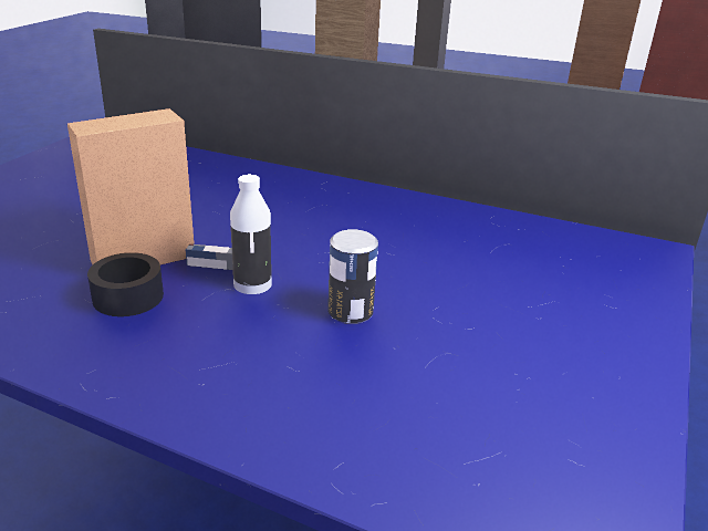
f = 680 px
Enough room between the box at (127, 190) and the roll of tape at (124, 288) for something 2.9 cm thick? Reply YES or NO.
NO.
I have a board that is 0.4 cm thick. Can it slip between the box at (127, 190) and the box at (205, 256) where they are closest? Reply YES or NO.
YES.
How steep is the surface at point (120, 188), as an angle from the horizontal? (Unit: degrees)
Roughly 90°.
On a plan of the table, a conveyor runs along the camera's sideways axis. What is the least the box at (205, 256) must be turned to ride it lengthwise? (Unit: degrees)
Roughly 7°.
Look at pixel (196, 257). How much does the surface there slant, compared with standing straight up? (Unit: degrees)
Roughly 0°.
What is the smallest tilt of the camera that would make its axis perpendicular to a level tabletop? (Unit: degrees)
Roughly 60°.
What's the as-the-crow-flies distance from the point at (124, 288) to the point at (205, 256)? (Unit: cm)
Roughly 17.3 cm.
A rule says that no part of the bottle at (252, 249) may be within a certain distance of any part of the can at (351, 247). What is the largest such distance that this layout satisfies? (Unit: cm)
Roughly 10.5 cm.
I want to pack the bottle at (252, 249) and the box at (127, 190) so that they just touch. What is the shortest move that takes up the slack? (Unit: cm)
Roughly 10.4 cm.
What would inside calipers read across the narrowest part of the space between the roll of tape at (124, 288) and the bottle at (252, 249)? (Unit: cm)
Roughly 10.8 cm.
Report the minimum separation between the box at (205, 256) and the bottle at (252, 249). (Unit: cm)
Roughly 1.5 cm.
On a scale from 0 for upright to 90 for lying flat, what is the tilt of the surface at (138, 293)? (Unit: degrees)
Roughly 0°.
